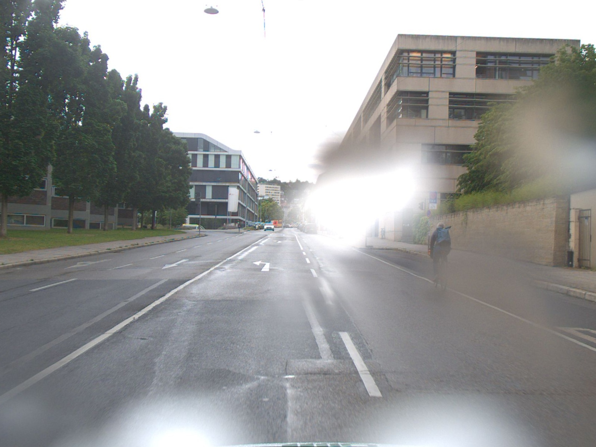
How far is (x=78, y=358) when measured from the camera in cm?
672

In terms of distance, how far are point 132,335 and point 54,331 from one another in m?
1.22

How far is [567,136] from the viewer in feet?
96.2

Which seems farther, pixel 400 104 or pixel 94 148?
pixel 400 104

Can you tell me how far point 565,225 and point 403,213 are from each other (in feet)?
101

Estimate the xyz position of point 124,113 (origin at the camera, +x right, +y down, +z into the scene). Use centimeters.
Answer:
(-1375, -827, 4755)

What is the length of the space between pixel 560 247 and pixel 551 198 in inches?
74.8

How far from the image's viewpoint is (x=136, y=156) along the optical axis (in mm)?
54228

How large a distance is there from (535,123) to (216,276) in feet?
68.9

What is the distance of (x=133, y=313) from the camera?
10119 millimetres

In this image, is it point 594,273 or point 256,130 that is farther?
point 256,130

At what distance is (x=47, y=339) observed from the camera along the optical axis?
7.83 meters

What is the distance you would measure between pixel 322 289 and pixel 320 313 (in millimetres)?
3389

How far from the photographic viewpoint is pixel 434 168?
54238 mm

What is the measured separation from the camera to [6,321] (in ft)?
30.6

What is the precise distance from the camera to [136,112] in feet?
212

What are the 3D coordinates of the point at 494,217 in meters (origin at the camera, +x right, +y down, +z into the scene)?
(9.78, -0.28, 29.97)

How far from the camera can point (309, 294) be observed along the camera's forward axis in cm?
1278

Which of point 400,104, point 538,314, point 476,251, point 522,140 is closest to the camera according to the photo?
point 538,314

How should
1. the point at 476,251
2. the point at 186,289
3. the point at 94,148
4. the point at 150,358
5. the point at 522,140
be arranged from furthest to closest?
the point at 94,148 → the point at 476,251 → the point at 522,140 → the point at 186,289 → the point at 150,358

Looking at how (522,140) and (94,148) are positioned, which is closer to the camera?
(522,140)

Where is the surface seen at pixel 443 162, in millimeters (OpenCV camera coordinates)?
(13170, -5262, 54564)

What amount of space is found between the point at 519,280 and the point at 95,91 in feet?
129
